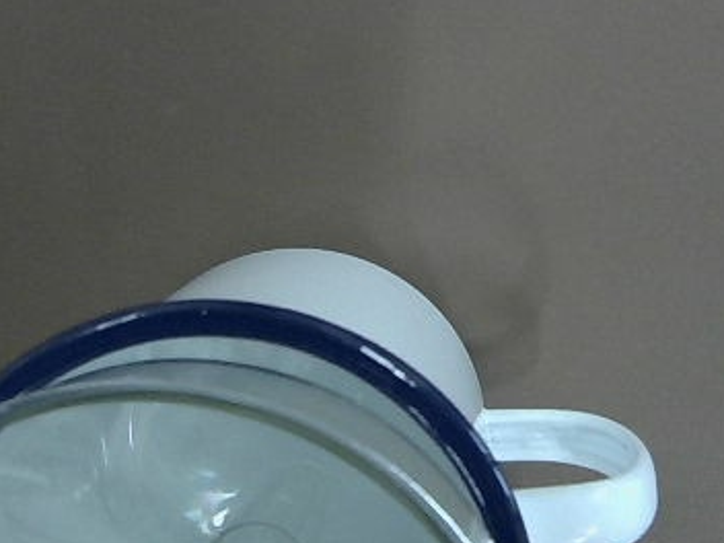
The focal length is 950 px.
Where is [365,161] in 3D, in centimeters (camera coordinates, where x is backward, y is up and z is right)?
(-25.8, 3.0, 0.1)

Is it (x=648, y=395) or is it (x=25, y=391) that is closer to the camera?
(x=25, y=391)

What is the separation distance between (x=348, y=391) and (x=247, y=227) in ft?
0.319

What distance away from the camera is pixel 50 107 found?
26.4cm

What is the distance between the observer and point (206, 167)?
263 millimetres

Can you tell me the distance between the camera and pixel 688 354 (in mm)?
258

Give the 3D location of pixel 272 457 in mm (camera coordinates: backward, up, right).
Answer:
(-173, -33, -15)

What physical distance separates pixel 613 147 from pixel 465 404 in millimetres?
79

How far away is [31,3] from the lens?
0.260 m

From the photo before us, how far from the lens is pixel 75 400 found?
17.0cm

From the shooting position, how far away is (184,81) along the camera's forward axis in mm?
260

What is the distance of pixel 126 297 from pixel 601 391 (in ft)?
0.436

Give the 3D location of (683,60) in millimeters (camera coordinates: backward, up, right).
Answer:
(-246, 56, 86)

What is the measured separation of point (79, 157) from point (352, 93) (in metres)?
0.076

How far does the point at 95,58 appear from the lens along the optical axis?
261mm

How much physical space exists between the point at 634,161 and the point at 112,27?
0.476 feet

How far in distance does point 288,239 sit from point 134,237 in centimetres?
4.2

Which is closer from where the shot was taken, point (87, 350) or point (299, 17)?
point (87, 350)

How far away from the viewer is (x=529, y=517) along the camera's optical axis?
0.232m

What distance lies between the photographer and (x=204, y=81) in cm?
25.9

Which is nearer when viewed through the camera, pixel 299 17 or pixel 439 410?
pixel 439 410
